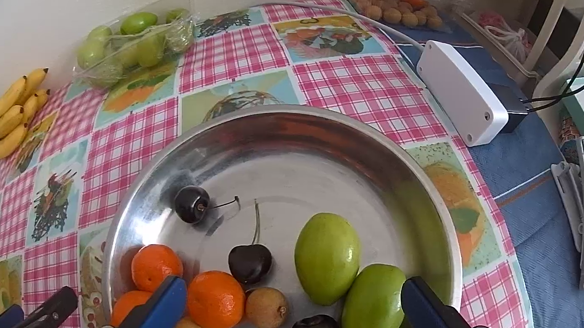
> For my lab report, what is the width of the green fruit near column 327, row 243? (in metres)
0.036 metres
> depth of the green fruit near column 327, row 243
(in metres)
0.138 metres
